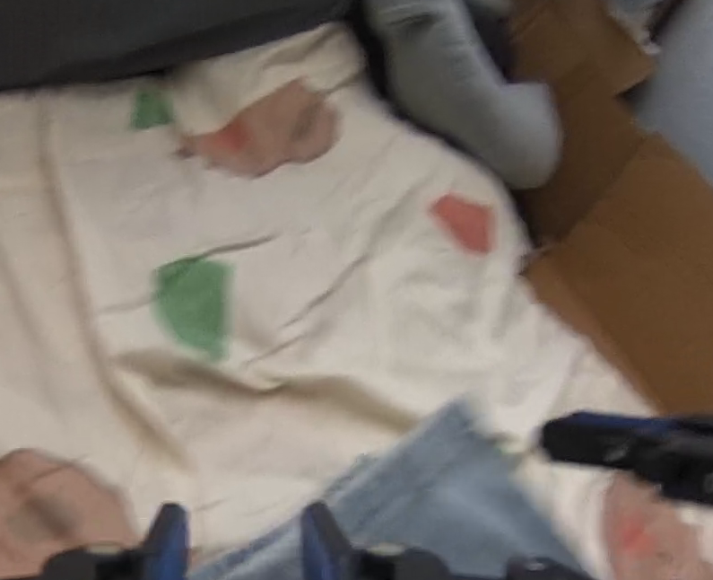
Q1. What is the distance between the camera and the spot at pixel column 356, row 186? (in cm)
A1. Depth: 47.5 cm.

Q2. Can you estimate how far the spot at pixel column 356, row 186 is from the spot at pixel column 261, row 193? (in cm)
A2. Around 7.6 cm.

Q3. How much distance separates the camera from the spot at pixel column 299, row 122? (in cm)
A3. Somewhere near 48.8 cm.

